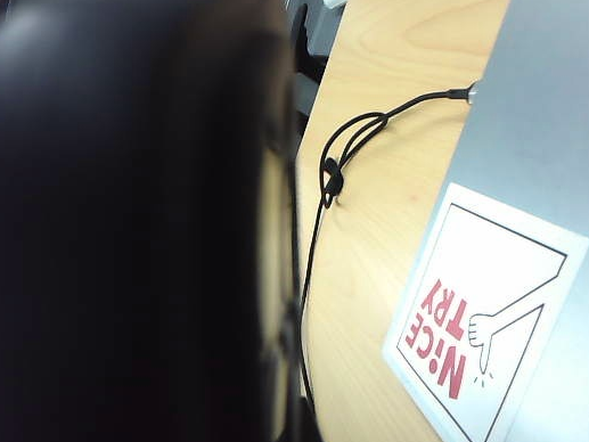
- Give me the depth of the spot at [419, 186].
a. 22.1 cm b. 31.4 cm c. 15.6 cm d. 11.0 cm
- b
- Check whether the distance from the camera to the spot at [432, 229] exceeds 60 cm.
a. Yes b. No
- b
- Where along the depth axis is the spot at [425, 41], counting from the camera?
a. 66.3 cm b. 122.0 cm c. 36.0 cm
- c
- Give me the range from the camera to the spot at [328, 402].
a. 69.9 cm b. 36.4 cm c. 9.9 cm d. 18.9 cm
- b
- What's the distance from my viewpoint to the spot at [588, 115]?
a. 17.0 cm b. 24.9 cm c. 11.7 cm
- a
